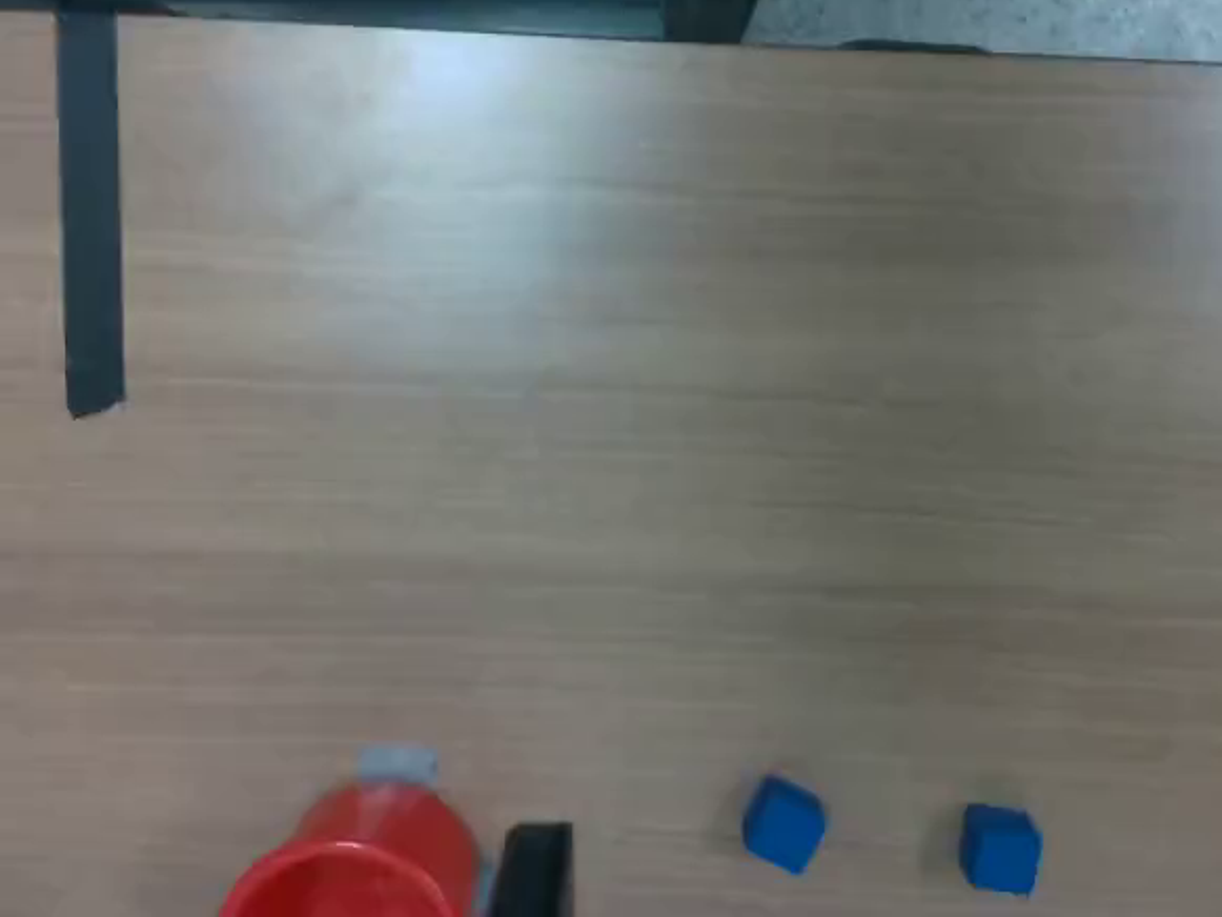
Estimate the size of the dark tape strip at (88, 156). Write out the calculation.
True span: about 15.5 cm
Opposite edges: (85, 10), (96, 412)
Span in the image = sqrt((96 - 85)^2 + (412 - 10)^2) = 402 px
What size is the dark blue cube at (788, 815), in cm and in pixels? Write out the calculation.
True span: about 3.1 cm
Opposite edges: (768, 858), (802, 788)
Span in the image = sqrt((802 - 768)^2 + (858 - 788)^2) = 78 px
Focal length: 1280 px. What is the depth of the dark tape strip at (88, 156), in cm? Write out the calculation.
Depth = focal length * true span / span in the image = 1280 * 15.5 / 402 = 49.4 cm
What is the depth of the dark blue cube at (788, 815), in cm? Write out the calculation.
Depth = focal length * true span / span in the image = 1280 * 3.1 / 78 = 50.9 cm
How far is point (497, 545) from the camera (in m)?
0.528
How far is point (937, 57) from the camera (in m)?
0.501
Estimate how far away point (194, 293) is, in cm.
51.2
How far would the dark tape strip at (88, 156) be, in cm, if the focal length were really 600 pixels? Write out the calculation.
Depth = focal length * true span / span in the image = 600 * 15.5 / 402 = 23.1 cm
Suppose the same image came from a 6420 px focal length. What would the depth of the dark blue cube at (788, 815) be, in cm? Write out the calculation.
Depth = focal length * true span / span in the image = 6420 * 3.1 / 78 = 255.2 cm
